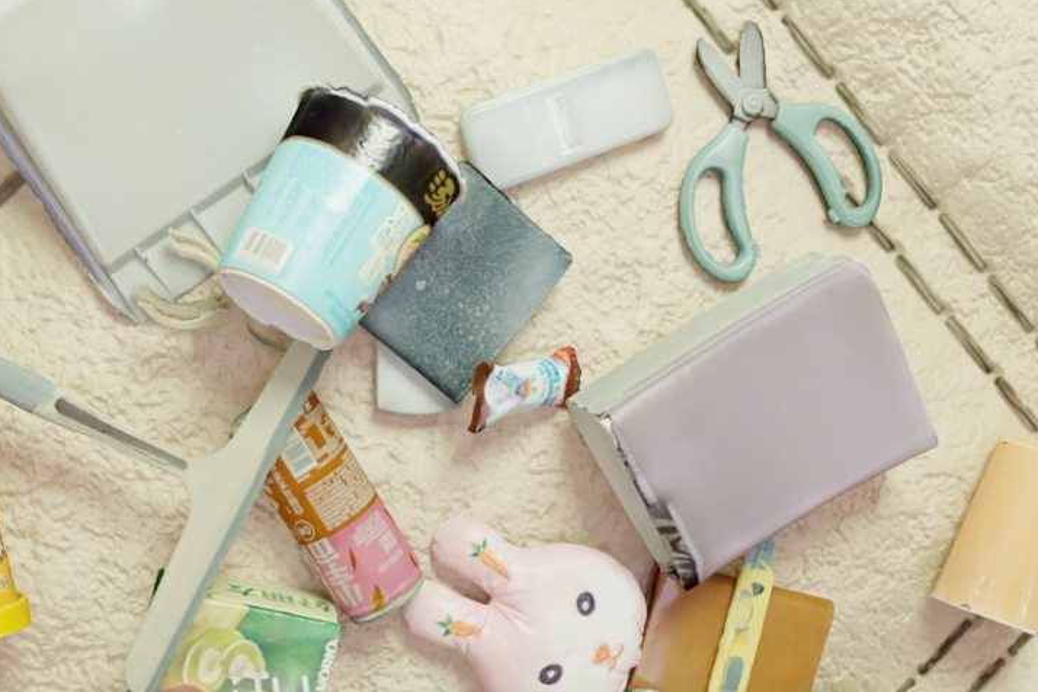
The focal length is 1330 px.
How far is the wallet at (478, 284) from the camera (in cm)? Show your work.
Edge pixels: (521, 211), (398, 358)
Physical size: about 11.8 cm
Size in the image = sqrt((521 - 398)^2 + (358 - 211)^2) = 192 px
Depth = focal length * physical size / size in the image = 1330 * 11.8 / 192 = 81.7 cm
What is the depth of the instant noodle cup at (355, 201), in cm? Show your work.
Edge pixels: (399, 108), (285, 335)
Physical size: about 14.2 cm
Size in the image = sqrt((399 - 285)^2 + (335 - 108)^2) = 254 px
Depth = focal length * physical size / size in the image = 1330 * 14.2 / 254 = 74.4 cm
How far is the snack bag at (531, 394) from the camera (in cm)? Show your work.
Edge pixels: (475, 400), (579, 366)
Physical size: about 6.9 cm
Size in the image = sqrt((579 - 475)^2 + (400 - 366)^2) = 109 px
Depth = focal length * physical size / size in the image = 1330 * 6.9 / 109 = 84.2 cm
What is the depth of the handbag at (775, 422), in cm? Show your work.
Edge pixels: (614, 492), (895, 330)
Physical size: about 20.8 cm
Size in the image = sqrt((895 - 614)^2 + (492 - 330)^2) = 324 px
Depth = focal length * physical size / size in the image = 1330 * 20.8 / 324 = 85.4 cm
